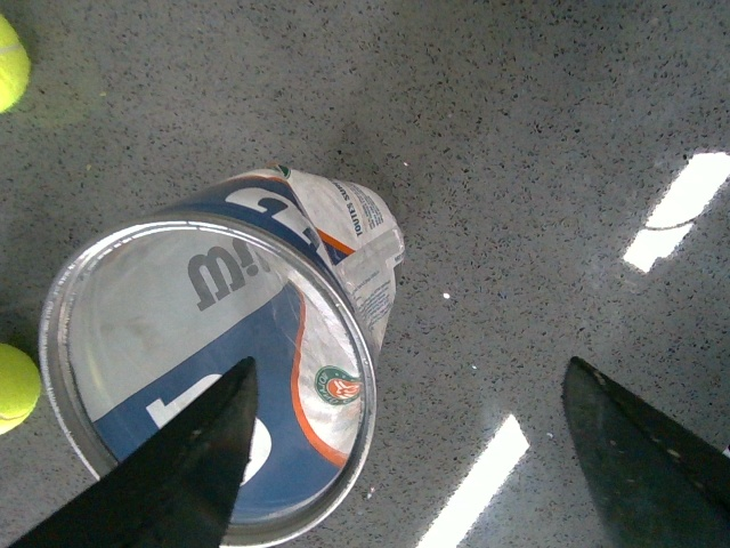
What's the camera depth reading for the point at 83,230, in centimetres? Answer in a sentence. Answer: It's roughly 31.8 centimeters from the lens.
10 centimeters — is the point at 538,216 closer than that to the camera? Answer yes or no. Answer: No.
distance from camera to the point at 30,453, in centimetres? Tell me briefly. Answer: 36.4 centimeters, roughly.
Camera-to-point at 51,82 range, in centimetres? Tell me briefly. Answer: Looks like 29.7 centimeters.
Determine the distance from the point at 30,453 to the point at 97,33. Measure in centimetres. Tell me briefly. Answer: Estimated: 32.3 centimeters.
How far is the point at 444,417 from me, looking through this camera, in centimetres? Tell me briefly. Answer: Maybe 31.8 centimeters.
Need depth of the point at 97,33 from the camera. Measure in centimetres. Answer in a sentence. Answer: That's 28.6 centimeters.
